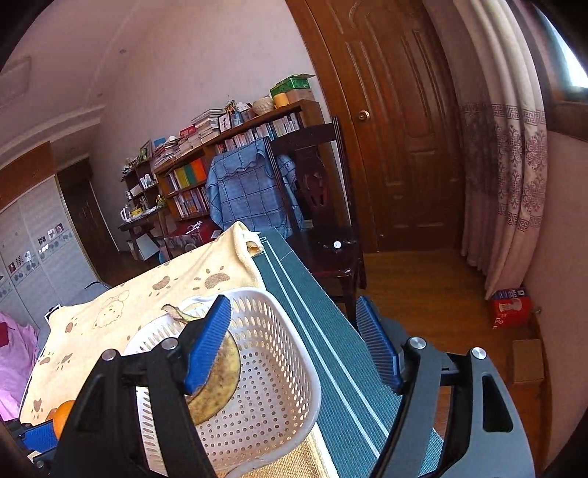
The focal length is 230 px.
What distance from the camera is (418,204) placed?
49.60 inches

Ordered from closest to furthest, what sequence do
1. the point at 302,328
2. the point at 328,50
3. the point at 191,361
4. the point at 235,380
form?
the point at 191,361 → the point at 235,380 → the point at 302,328 → the point at 328,50

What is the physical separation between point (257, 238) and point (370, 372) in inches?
13.18

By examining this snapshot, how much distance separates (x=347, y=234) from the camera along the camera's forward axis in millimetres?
1084

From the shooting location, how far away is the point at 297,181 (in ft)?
3.797

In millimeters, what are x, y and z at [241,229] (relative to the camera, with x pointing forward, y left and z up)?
(459, 102, 25)

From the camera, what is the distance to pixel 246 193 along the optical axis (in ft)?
4.278

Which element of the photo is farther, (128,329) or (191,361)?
(128,329)

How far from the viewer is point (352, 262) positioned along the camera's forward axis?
873 millimetres

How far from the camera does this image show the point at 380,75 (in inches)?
38.38

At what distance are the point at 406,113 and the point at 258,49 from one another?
1080 mm

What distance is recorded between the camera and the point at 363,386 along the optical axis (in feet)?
0.527

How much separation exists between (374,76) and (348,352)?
1.397 meters

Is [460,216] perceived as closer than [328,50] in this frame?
No

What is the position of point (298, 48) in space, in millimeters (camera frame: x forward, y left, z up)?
(1058, -47, 1232)

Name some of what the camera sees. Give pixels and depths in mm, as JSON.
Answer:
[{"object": "chair", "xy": [315, 205], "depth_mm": 1188}, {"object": "basket", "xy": [278, 382], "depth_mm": 179}]

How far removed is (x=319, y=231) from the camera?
120.5 cm

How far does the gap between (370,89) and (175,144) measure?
1.563 metres
